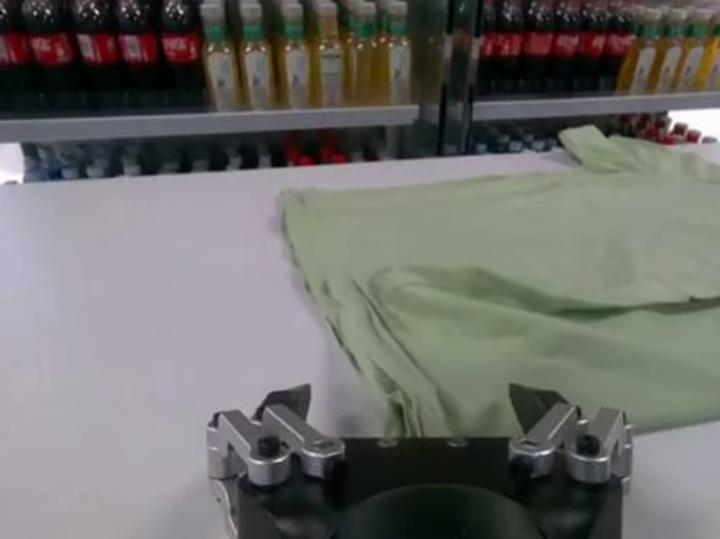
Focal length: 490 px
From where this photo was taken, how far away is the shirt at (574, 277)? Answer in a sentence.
It's about 35.2 cm away.
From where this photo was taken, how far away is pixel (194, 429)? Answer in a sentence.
It's about 24.3 cm away.
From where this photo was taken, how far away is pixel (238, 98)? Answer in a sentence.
It's about 99.0 cm away.
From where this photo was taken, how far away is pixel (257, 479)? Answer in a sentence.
It's about 15.7 cm away.
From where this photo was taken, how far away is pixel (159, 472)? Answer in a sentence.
It's about 22.2 cm away.
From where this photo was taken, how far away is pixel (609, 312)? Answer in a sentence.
It's about 31.6 cm away.
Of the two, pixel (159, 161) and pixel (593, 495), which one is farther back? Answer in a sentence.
I'd go with pixel (159, 161).
